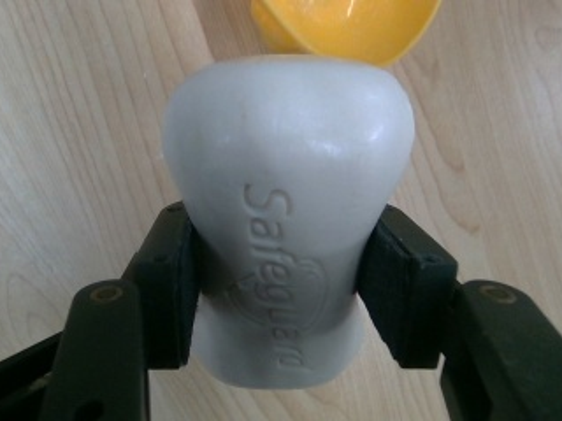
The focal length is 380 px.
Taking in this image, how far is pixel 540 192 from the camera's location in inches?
8.10

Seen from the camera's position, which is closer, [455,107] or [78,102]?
[78,102]

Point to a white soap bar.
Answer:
(285,202)

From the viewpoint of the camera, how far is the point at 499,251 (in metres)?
0.21

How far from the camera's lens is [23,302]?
175 mm

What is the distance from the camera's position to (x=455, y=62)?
0.621ft

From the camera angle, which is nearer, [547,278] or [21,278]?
[21,278]

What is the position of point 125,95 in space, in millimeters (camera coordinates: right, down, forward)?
(-71, -53, 169)

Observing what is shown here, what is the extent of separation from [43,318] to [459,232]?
213 millimetres

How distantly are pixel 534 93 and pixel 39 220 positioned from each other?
247 mm

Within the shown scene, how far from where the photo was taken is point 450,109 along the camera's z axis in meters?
0.19

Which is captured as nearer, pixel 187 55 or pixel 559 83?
pixel 187 55

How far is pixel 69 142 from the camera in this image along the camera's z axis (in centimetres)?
16.8

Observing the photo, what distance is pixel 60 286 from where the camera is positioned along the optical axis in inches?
6.96

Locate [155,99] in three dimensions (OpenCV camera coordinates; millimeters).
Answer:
(-58, -51, 171)

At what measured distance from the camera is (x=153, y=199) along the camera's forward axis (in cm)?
17.7

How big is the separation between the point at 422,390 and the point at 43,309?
0.20 m

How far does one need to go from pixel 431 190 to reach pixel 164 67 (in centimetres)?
14.2
